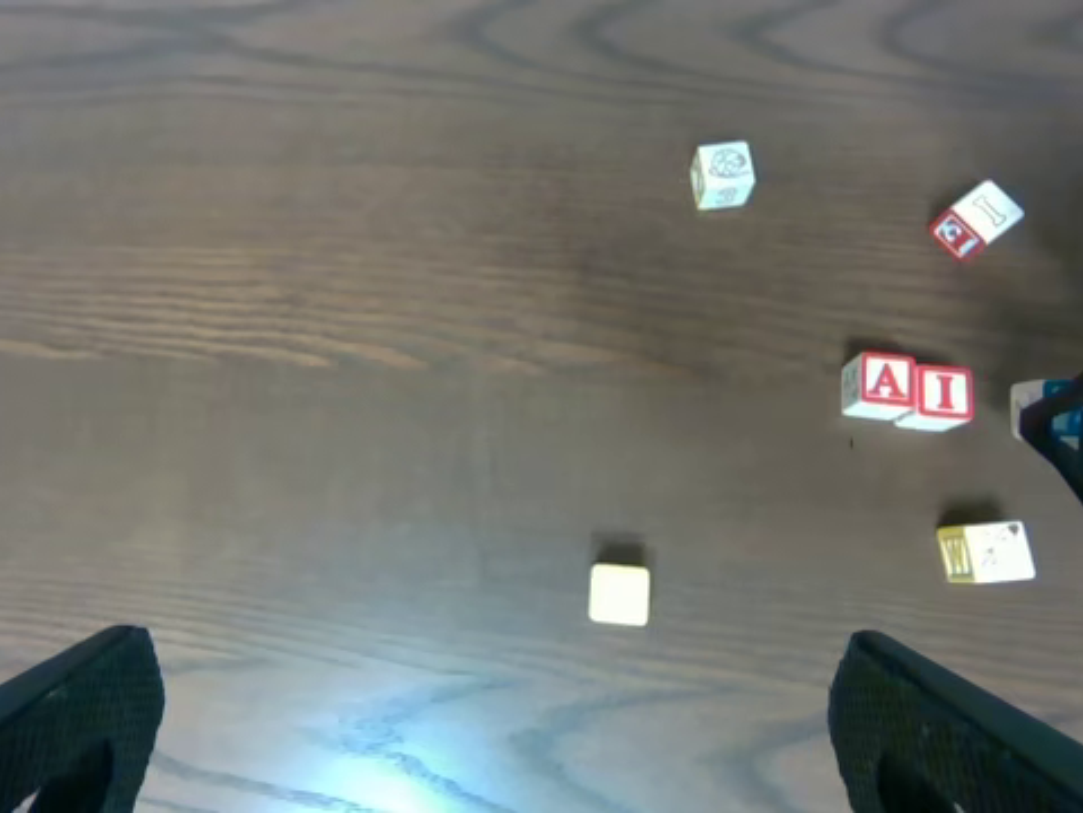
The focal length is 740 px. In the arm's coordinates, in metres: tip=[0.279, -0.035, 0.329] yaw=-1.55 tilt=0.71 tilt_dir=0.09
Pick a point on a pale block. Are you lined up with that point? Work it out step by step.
Pale block: pixel (621, 583)
Where the gripper would land, going straight down: (519, 614)
Offset right in the image ≈ 0.055 m
Offset up in the image ≈ 0.018 m
Image right, in the arm's axes = (cos(yaw), sin(yaw)) = (cos(-1.55), sin(-1.55)) = (0.021, -1.000)
Image up, in the arm's axes = (-sin(yaw), cos(yaw)) = (1.000, 0.021)
Move = offset right × image right + offset up × image up = 0.055 × (0.021, -1.000) + 0.018 × (1.000, 0.021) = (0.019, -0.055) m
New position = tip + move = (0.279, -0.035) + (0.019, -0.055) = (0.298, -0.090) m
Length of the move = √(0.019² + (-0.055)²) = 0.058 m
Lined up (within 0.02 m)? 0.058 ≥ 0.02, so no
